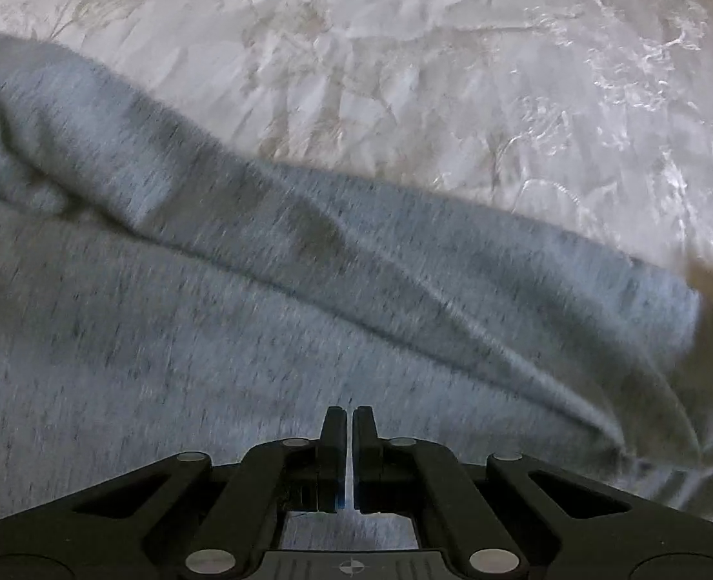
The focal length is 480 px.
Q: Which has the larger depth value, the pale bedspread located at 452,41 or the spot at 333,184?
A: The pale bedspread located at 452,41.
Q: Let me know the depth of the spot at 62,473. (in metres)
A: 0.172 metres.
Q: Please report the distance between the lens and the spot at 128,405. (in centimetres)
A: 18.7 centimetres.
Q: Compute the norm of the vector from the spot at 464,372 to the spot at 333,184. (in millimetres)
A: 122 millimetres.
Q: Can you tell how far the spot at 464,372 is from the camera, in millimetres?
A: 228 millimetres.
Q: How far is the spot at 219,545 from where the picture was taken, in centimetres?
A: 6.1 centimetres.
